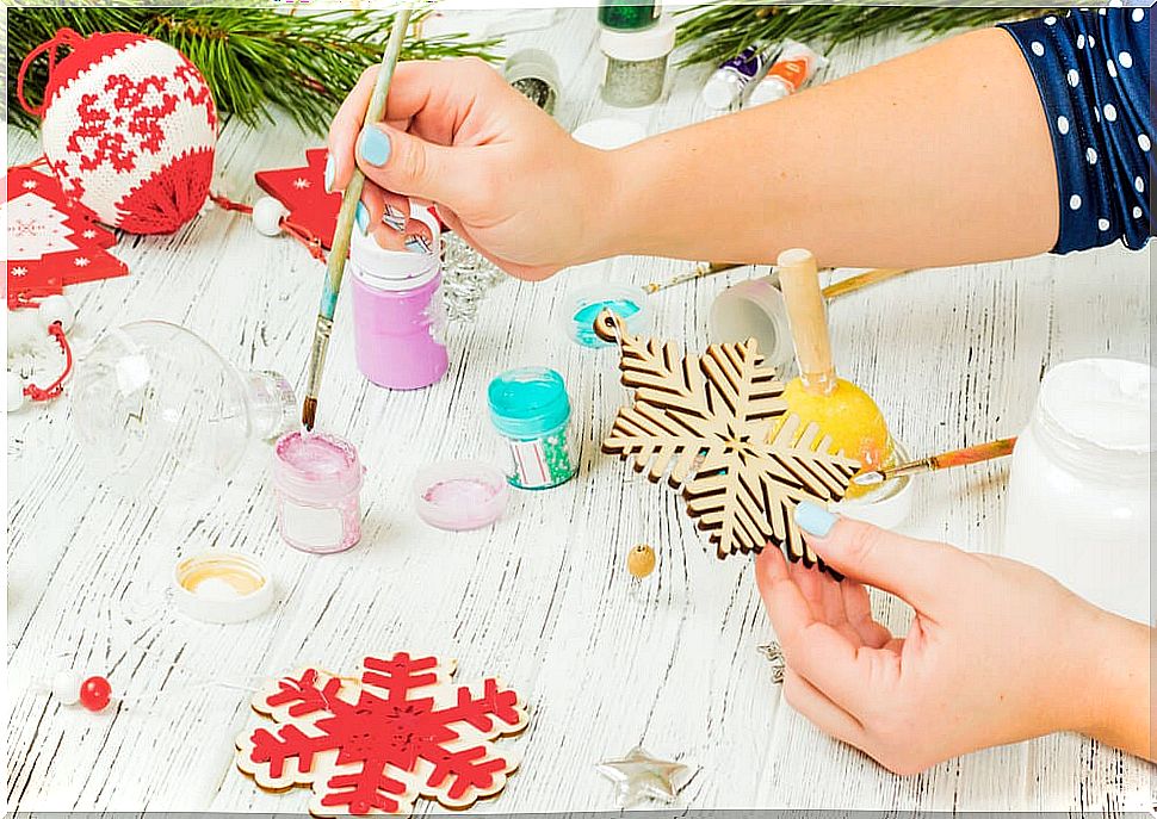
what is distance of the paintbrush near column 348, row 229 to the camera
Approx. 31.4 inches
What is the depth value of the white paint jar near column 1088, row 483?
Approx. 31.2 inches
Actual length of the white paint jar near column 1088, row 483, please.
Approx. 3.3 inches
